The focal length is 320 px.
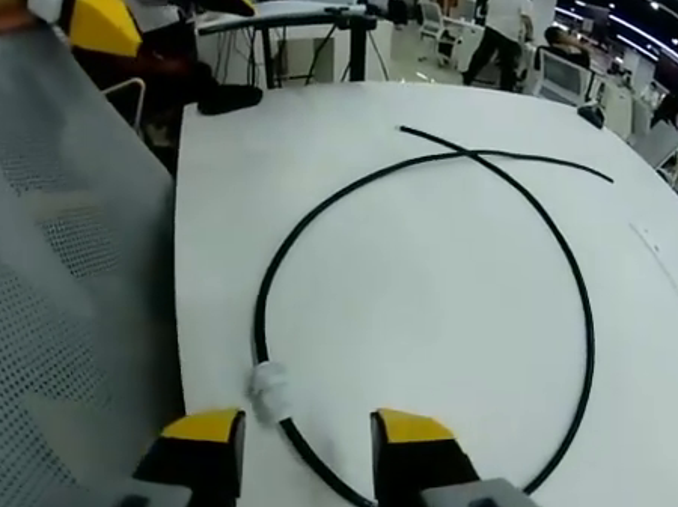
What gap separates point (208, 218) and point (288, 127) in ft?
0.611

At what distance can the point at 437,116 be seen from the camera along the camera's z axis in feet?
1.457

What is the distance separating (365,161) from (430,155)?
0.085m

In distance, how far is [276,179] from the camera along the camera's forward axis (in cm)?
29.7

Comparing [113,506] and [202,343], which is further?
[202,343]

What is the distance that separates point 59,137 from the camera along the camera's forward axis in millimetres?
157

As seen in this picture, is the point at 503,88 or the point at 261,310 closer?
the point at 261,310

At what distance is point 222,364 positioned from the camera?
0.558 feet

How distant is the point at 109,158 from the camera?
213 mm

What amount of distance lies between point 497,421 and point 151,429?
21.5 cm

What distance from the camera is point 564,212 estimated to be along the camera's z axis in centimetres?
31.0

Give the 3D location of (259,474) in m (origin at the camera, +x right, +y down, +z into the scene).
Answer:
(-0.038, 0.113, 0.130)

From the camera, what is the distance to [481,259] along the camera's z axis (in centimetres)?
24.5

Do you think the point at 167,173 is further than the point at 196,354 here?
Yes

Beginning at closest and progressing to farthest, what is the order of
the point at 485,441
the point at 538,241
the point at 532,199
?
the point at 485,441
the point at 538,241
the point at 532,199

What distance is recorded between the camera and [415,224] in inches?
10.48

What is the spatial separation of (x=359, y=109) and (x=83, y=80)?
36.1 centimetres

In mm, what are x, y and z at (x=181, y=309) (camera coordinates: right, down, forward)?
(-106, 37, 193)

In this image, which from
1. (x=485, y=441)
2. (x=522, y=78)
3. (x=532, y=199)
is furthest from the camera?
(x=522, y=78)

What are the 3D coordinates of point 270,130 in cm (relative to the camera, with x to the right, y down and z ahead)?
(-8.3, -15.6, 37.1)

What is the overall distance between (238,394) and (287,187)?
0.633 ft

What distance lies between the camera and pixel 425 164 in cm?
33.6

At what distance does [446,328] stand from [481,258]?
0.081 meters
